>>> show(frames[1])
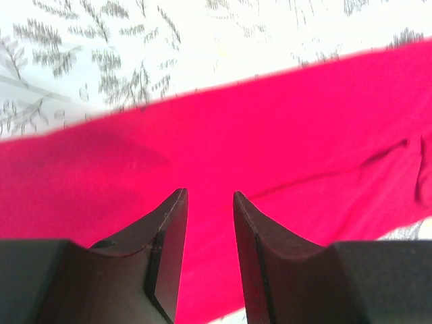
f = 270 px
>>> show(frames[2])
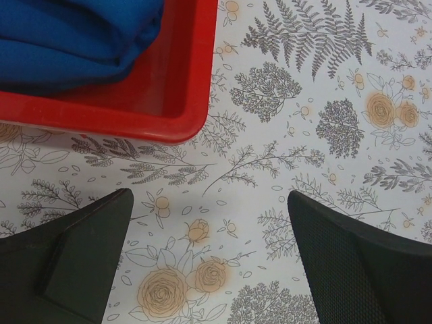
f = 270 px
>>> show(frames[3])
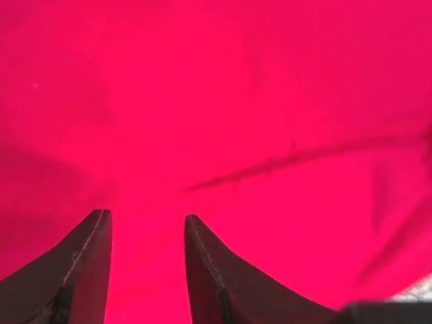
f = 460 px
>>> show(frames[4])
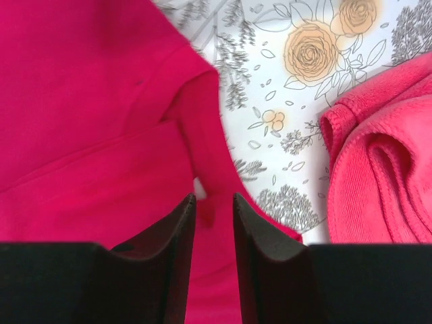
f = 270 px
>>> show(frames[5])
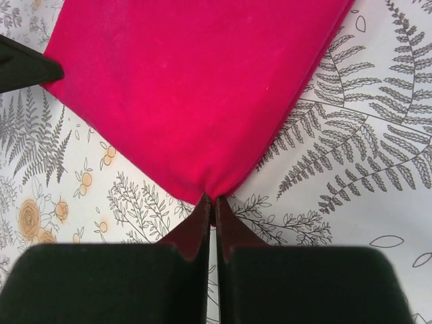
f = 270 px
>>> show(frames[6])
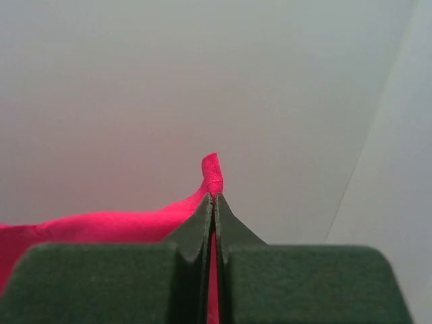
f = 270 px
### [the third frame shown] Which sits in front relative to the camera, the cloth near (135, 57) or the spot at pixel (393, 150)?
The cloth near (135, 57)

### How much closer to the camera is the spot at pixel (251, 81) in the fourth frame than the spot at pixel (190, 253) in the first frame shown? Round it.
0.05m

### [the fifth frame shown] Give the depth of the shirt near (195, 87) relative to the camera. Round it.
Approximately 0.16m

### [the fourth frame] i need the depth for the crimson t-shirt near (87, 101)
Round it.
Approximately 0.17m

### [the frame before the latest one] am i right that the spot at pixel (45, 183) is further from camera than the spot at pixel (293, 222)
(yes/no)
Yes

